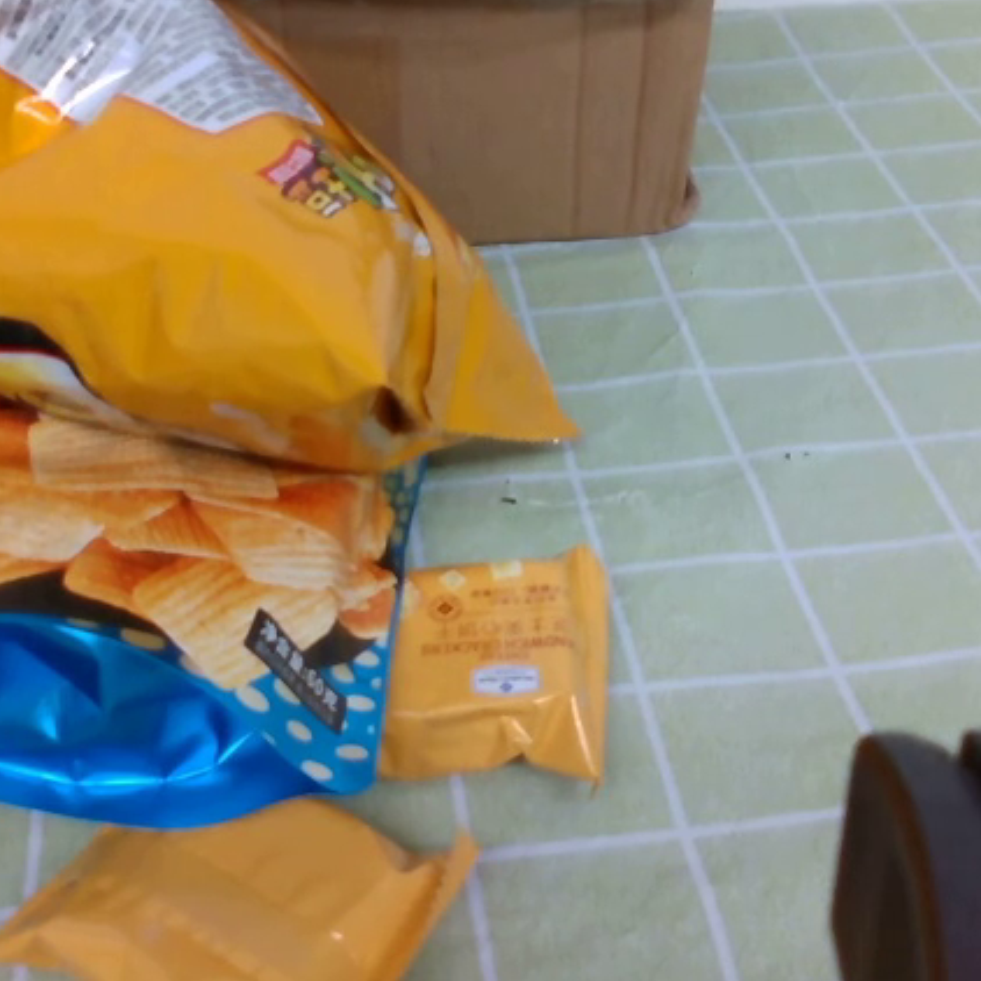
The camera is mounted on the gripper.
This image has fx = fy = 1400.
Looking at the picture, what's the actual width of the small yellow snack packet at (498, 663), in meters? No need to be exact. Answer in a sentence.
The true width of the small yellow snack packet at (498, 663) is 0.05 m.
